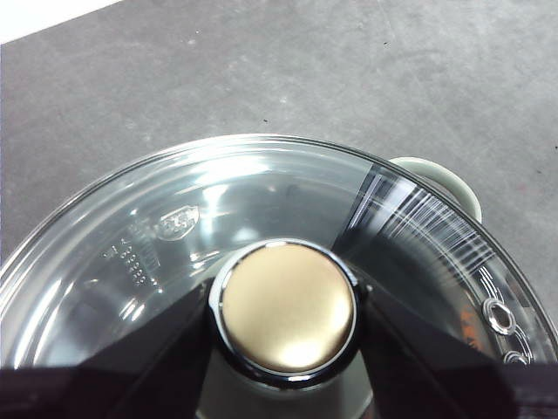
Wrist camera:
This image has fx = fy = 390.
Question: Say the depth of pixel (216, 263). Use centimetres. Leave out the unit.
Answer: 14.9

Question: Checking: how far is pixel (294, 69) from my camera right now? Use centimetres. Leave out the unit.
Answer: 48.9

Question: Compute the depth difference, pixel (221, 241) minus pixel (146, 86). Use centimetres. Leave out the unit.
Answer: -24.1

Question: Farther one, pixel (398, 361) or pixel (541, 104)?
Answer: pixel (541, 104)

